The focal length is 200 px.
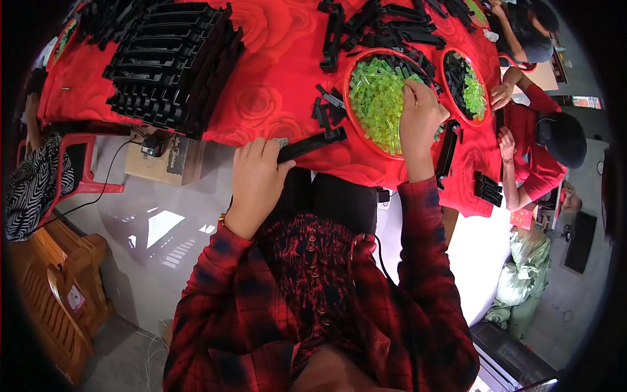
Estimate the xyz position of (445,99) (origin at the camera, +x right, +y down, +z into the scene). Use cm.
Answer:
(37.2, -26.4, 41.9)

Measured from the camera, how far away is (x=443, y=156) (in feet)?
1.391

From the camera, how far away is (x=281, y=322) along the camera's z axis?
0.187 metres

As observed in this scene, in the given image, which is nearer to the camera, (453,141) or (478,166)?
(453,141)

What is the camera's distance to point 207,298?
9.78 inches

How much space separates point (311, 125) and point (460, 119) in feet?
1.454

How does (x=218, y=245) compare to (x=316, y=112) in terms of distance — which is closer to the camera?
(x=218, y=245)

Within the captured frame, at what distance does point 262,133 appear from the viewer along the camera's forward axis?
0.360 m

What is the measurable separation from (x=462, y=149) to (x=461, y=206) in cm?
17.5

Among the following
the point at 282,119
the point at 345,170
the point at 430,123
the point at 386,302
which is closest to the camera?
the point at 386,302

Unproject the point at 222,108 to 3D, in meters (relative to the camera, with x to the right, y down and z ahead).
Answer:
(-0.170, -0.167, 0.336)

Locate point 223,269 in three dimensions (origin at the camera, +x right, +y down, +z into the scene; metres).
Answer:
(-0.138, 0.119, 0.282)

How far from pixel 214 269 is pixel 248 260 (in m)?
0.059

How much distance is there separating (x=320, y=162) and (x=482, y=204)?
60.4cm

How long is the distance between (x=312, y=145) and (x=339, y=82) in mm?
154

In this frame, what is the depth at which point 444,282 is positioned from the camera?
0.800ft

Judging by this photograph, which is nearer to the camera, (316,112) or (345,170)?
(316,112)

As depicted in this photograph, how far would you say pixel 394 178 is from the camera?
0.423 m

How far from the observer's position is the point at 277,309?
20.0cm

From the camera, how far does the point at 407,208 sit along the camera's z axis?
34.1 cm

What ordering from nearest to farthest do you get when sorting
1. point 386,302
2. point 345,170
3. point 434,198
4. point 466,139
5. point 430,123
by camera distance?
point 386,302, point 430,123, point 434,198, point 345,170, point 466,139

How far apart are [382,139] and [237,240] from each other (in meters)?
0.313

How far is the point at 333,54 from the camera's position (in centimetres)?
33.6
